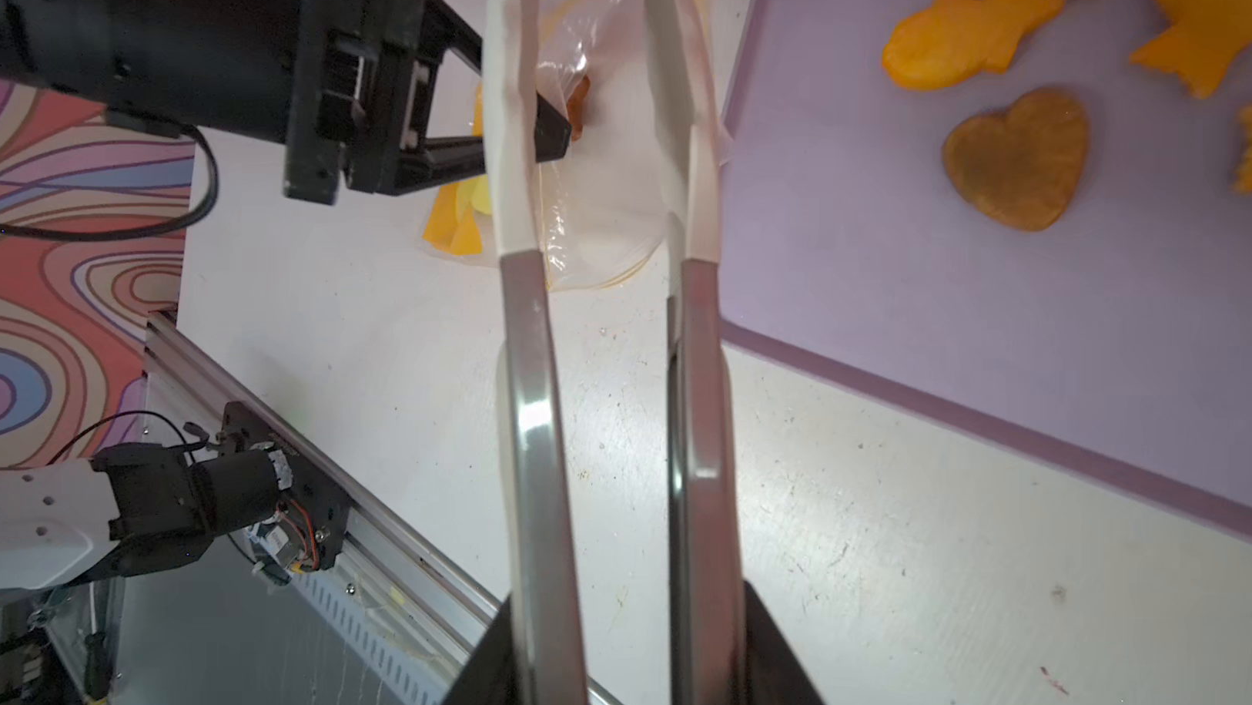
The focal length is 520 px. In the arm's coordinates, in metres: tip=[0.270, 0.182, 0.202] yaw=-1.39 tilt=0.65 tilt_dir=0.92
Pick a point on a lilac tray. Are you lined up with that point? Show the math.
Lilac tray: pixel (1171, 342)
Going straight down, the gripper lands at: (642, 609)
Error right in the picture ≈ 0.137 m
Error up in the picture ≈ 0.042 m
Picture right, in the arm's axes = (cos(yaw), sin(yaw)) = (cos(-1.39), sin(-1.39)) = (0.180, -0.984)
Picture up, in the arm's axes = (-sin(yaw), cos(yaw)) = (0.984, 0.180)
Move = error right × picture right + error up × picture up = 0.137 × (0.180, -0.984) + 0.042 × (0.984, 0.180) = (0.066, -0.127) m
Goal = tip + move = (0.270, 0.182) + (0.066, -0.127) = (0.336, 0.055) m
Length of the move = √(0.066² + (-0.127)²) = 0.143 m
Lined up (within 0.02 m)? 0.143 ≥ 0.02, so no
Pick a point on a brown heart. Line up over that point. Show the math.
Brown heart: pixel (1017, 152)
Going straight down, the gripper lands at: (642, 609)
Error right in the picture ≈ 0.084 m
Error up in the picture ≈ 0.115 m
Picture right, in the arm's axes = (cos(yaw), sin(yaw)) = (cos(-1.39), sin(-1.39)) = (0.180, -0.984)
Picture up, in the arm's axes = (-sin(yaw), cos(yaw)) = (0.984, 0.180)
Move = error right × picture right + error up × picture up = 0.084 × (0.180, -0.984) + 0.115 × (0.984, 0.180) = (0.128, -0.062) m
Goal = tip + move = (0.270, 0.182) + (0.128, -0.062) = (0.398, 0.120) m
Length of the move = √(0.128² + (-0.062)²) = 0.142 m
Lined up before moving (within 0.02 m)? 0.142 ≥ 0.02, so no
